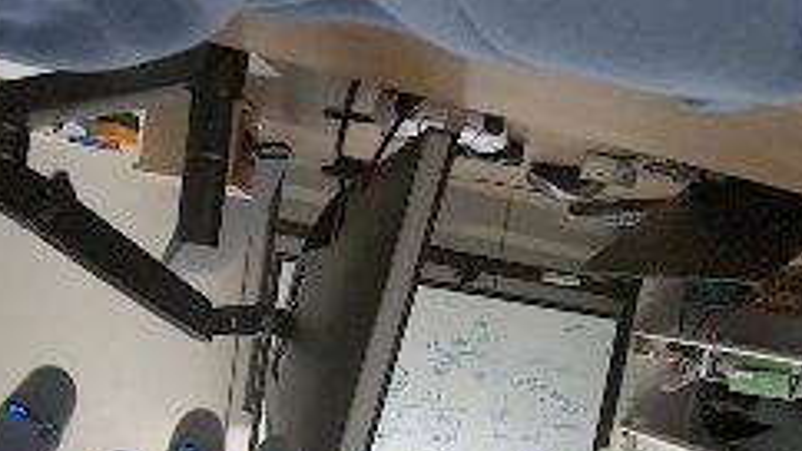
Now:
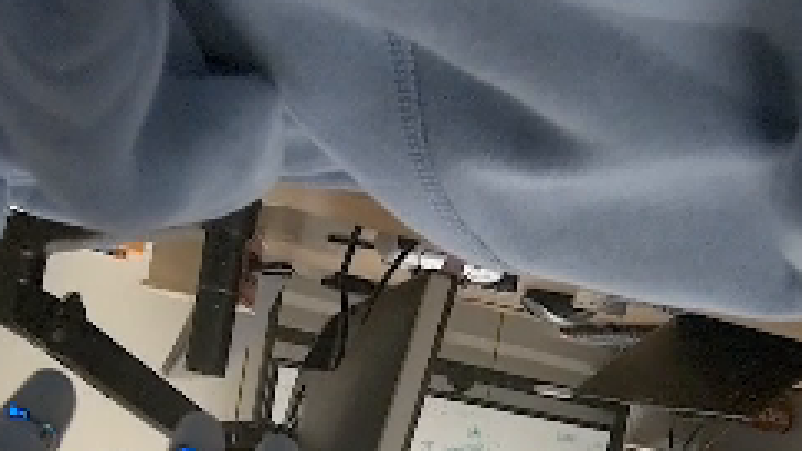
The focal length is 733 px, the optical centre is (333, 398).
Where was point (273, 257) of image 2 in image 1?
[268, 136]
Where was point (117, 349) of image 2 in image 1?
[112, 233]
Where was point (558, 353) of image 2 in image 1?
[569, 243]
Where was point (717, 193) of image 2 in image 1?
out of view
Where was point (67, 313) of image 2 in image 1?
[55, 192]
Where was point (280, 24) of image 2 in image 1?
out of view
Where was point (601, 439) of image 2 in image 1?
[608, 328]
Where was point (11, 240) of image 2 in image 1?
out of view
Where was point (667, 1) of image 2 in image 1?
out of view
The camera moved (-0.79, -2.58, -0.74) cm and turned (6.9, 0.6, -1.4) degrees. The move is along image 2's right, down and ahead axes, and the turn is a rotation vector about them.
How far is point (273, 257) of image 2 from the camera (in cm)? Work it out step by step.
Match in image 1: (268, 136)
Lens distortion: small, but non-square pixels can throw off triangulation
Depth ~ 115.9 cm
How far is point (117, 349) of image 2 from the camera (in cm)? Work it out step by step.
Match in image 1: (112, 233)
Lens distortion: small, but non-square pixels can throw off triangulation
Depth ~ 76.9 cm
